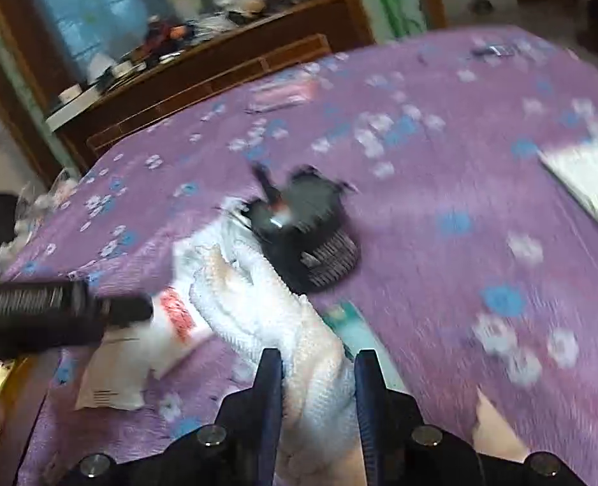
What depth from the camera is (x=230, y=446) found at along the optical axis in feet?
0.24

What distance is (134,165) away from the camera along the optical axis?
2.024 feet

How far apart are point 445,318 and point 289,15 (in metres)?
1.13

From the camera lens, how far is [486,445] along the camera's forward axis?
5.25 inches

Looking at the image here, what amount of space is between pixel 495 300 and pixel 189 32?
1.27 metres

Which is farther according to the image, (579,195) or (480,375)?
(579,195)

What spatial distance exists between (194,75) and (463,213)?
3.753 feet

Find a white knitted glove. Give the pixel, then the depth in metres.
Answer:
[292,331], 0.128 metres

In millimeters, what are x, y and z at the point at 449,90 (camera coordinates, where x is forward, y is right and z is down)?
(406, 170, -177)

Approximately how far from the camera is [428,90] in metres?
0.42

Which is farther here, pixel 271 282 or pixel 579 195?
pixel 579 195

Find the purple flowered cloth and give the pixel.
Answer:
(451, 185)

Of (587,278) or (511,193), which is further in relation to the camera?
(511,193)

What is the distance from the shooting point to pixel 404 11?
3.741ft

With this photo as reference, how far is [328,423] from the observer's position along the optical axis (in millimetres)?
104

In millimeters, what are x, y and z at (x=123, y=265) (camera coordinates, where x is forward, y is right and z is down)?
(355, -171, 20)

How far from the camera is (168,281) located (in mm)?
309

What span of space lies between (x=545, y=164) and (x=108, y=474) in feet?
1.01

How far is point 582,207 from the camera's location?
20.6 centimetres
